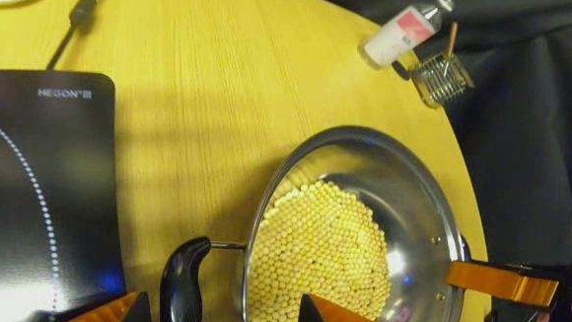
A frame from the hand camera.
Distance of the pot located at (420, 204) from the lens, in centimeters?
31.2 cm or so.
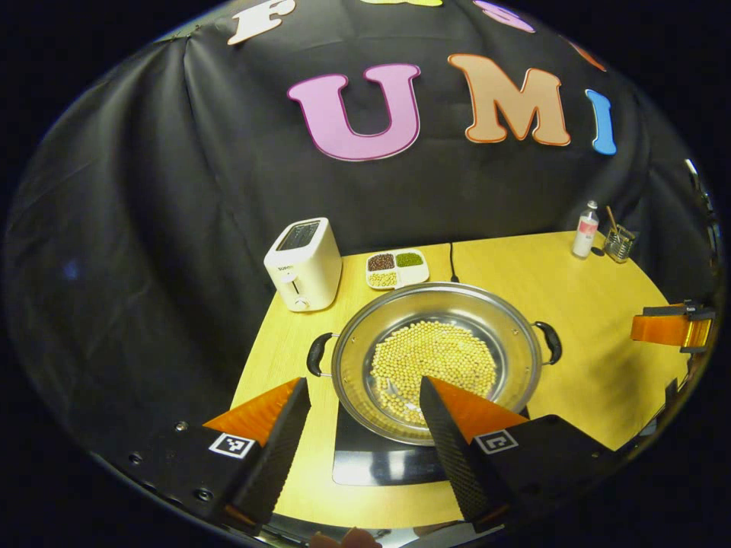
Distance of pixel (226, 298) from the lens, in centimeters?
62.9 cm or so.
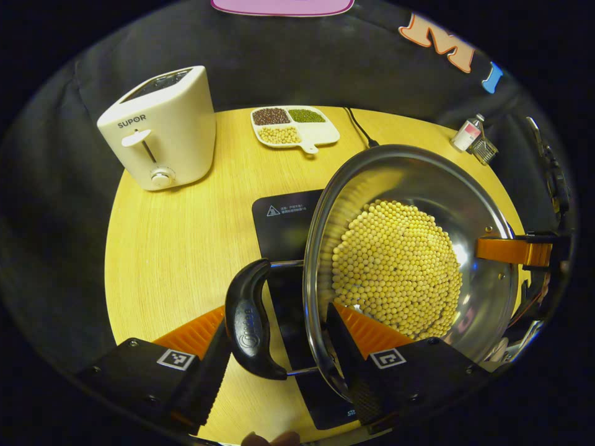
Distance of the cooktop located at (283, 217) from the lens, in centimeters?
19.1 cm or so.
